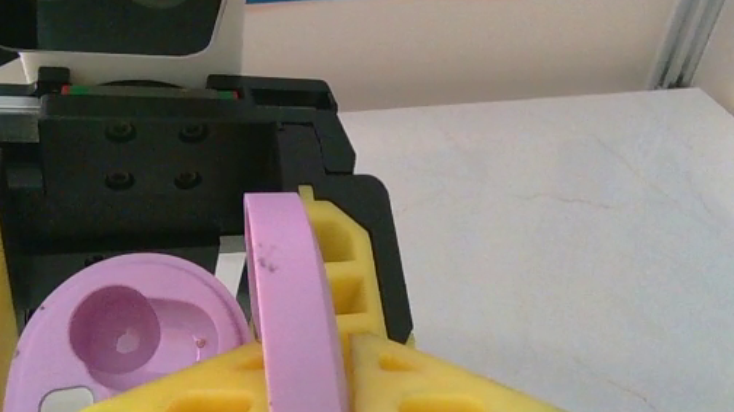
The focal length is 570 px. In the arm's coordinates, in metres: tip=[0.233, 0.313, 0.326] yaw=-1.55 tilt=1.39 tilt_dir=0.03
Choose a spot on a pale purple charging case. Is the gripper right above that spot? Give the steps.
Pale purple charging case: at (134, 319)
Going straight down, the gripper lands at: (325, 360)
Offset right in the image ≈ -0.035 m
Offset up in the image ≈ 0.010 m
Image right, in the arm's axes = (cos(yaw), sin(yaw)) = (cos(-1.55), sin(-1.55)) = (0.021, -1.000)
Image up, in the arm's axes = (-sin(yaw), cos(yaw)) = (1.000, 0.021)
Move = offset right × image right + offset up × image up = -0.035 × (0.021, -1.000) + 0.010 × (1.000, 0.021) = (0.009, 0.035) m
Target = tip + move = (0.233, 0.313) + (0.009, 0.035) = (0.242, 0.348) m
Distance to move = √(0.009² + 0.035²) = 0.036 m
Lined up (within 0.02 m)? 0.036 ≥ 0.02, so no
